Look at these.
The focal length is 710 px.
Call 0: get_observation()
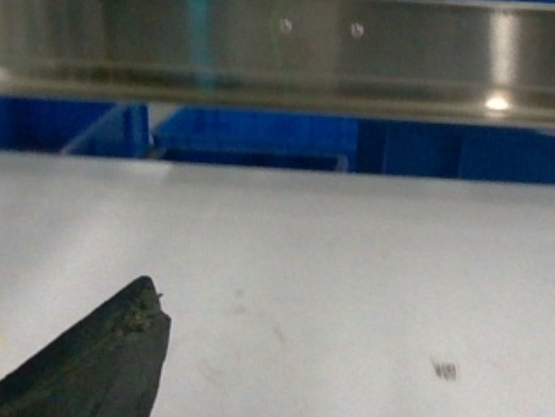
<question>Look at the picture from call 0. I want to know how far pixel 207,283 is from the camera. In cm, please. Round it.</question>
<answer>53 cm</answer>
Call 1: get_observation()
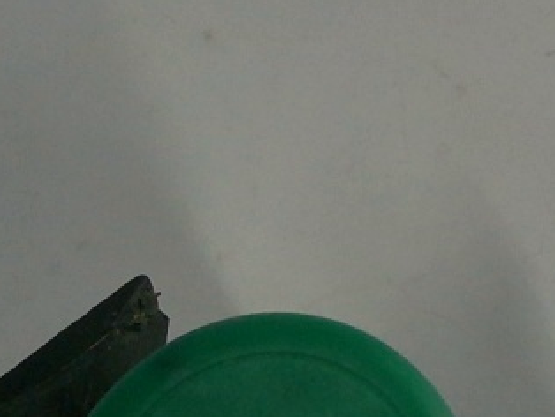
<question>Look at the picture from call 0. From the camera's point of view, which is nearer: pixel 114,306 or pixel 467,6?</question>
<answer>pixel 114,306</answer>
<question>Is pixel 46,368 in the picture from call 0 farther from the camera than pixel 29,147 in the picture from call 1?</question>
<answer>no</answer>
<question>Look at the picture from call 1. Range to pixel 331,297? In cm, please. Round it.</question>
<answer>15 cm</answer>
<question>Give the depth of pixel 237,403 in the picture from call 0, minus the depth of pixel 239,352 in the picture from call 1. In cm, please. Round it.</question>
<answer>36 cm</answer>
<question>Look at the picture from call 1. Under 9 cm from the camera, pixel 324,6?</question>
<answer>no</answer>
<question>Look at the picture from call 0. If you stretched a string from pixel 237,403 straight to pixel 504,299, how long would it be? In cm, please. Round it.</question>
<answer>20 cm</answer>
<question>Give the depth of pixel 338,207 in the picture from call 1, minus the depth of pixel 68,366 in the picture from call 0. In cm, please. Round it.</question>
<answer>7 cm</answer>
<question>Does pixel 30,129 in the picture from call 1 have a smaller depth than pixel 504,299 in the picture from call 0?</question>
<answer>yes</answer>
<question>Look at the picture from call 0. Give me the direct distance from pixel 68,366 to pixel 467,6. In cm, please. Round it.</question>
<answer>49 cm</answer>
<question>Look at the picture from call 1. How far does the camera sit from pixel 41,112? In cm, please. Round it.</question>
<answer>17 cm</answer>
